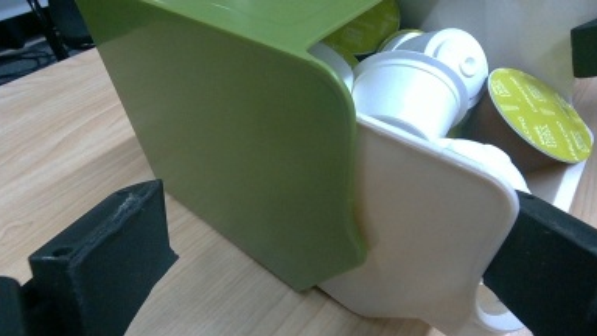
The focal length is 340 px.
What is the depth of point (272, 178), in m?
0.12
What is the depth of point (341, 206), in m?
0.10
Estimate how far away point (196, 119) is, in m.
0.13
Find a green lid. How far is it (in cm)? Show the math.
Location: (538, 114)
Edge pixels: (492, 73), (587, 158)
Size in pixels = √((587 − 492)² + (158 − 73)²) = 127 px
Physical size ≈ 5.3 cm
Depth = focal length × physical size / size in pixels = 340 × 5.3 / 127 = 14.2 cm
